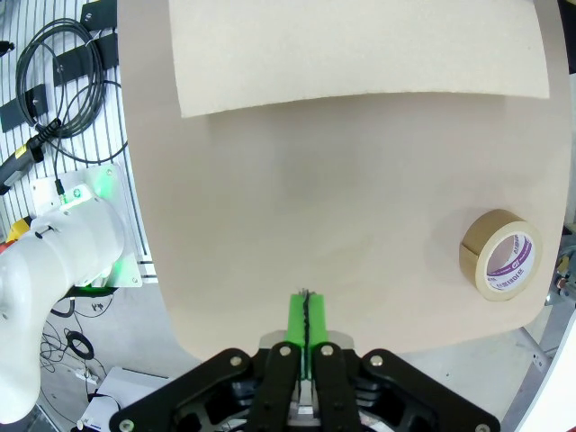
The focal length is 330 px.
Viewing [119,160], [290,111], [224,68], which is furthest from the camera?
[119,160]

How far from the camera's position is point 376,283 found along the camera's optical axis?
397 millimetres

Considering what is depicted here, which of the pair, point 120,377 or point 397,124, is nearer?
point 397,124

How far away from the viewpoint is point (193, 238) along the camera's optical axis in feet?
1.259

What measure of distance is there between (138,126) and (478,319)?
539 mm

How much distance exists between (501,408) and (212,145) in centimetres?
263.7

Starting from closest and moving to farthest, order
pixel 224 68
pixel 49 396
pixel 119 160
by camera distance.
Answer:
pixel 224 68
pixel 119 160
pixel 49 396

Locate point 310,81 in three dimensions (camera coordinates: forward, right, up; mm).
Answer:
(225, 16, 107)

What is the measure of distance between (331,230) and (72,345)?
2.027m

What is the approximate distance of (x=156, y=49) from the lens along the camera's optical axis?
1.025 feet

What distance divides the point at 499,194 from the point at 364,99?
0.705 feet

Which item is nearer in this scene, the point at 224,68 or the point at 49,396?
the point at 224,68

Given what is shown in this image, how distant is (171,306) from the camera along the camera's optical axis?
1.371 ft

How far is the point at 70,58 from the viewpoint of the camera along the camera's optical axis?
1.401 ft

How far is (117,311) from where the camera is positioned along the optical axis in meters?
1.505

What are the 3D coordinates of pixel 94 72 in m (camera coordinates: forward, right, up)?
(0.437, -0.334, 0.260)

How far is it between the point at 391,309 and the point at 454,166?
0.665 ft

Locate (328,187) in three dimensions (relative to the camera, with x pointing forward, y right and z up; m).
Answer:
(0.360, 0.044, 0.041)

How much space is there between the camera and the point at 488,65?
0.690ft

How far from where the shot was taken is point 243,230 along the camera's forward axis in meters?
0.379

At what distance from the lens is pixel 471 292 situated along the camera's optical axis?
15.72 inches

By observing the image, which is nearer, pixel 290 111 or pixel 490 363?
pixel 290 111

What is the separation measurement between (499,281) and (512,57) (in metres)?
0.287
